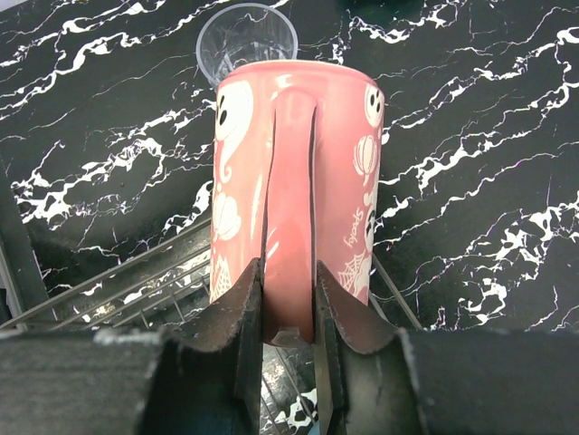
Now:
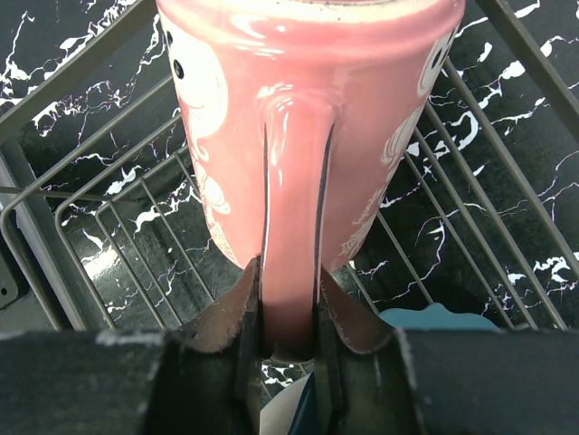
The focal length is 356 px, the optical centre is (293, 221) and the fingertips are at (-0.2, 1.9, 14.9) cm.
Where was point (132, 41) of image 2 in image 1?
[142, 169]
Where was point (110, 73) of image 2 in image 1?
[121, 189]
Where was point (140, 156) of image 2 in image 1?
[136, 249]
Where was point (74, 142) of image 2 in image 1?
[80, 236]
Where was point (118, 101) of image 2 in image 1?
[123, 209]
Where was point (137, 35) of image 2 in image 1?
[146, 167]
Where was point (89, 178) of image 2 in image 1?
[88, 265]
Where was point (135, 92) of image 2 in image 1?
[139, 204]
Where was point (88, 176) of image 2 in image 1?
[87, 263]
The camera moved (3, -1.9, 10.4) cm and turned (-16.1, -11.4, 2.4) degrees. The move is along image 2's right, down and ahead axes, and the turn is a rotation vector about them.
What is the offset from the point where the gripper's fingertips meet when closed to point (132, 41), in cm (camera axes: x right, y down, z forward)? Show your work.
Same point in image 1: (142, 169)
Lens distortion: small
With the camera's turn undone = (142, 169) rotated by (16.1, 11.4, -2.4) degrees = (208, 72)
Shift in x = 208 - 132 = 76 px
Pixels from centre = 208 - 293 = -85 px
Depth = (focal length * move right - pixels from centre * move ahead) / shift = (356 * 3 - (-85) * 10.4) / 76 = (1068 - (-884)) / 76 = 1952 / 76 = 25.7 cm
Right of the camera ≈ -11.8 cm
Down from the camera ≈ -13.2 cm
Offset = (right, down, depth) - fingertips = (-11.8, -13.2, 25.7) - (-0.2, 1.9, 14.9) = (-11.6, -15.1, 10.8) cm
Between the fingers? no
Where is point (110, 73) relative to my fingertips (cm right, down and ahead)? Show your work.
Same point in image 1: (121, 189)
Lens distortion: small
With the camera's turn undone = (121, 189) rotated by (16.1, 11.4, -2.4) degrees = (191, 95)
Shift in x = 191 - 110 = 81 px
Pixels from centre = 191 - 293 = -102 px
Depth = (focal length * move right - pixels from centre * move ahead) / shift = (356 * 3 - (-102) * 10.4) / 81 = (1068 - (-1060.8)) / 81 = 2128.8 / 81 = 26.3 cm
Right of the camera ≈ -13.7 cm
Down from the camera ≈ -11.0 cm
Offset = (right, down, depth) - fingertips = (-13.7, -11.0, 26.3) - (-0.2, 1.9, 14.9) = (-13.5, -12.9, 11.4) cm
Between the fingers? no
